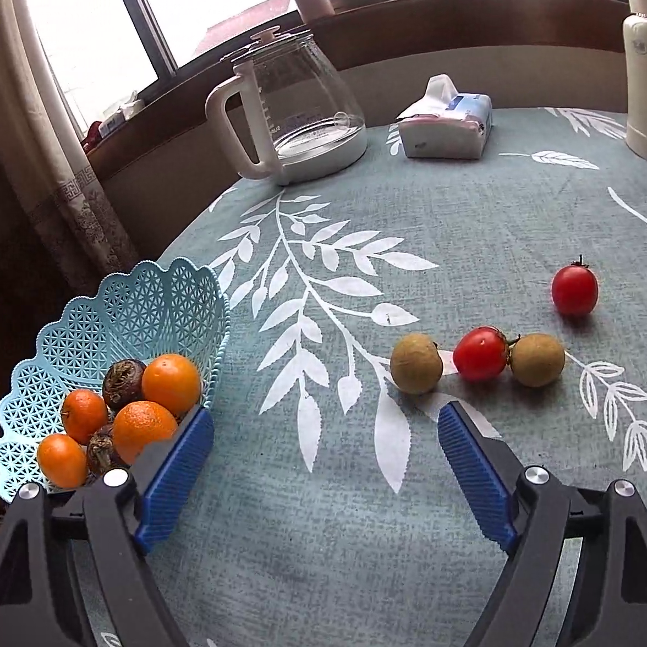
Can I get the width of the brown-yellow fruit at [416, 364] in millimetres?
The real width of the brown-yellow fruit at [416, 364] is roughly 24 mm.
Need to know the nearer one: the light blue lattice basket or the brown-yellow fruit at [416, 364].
Looking at the light blue lattice basket and the brown-yellow fruit at [416, 364], what sits nearer the lens is the brown-yellow fruit.
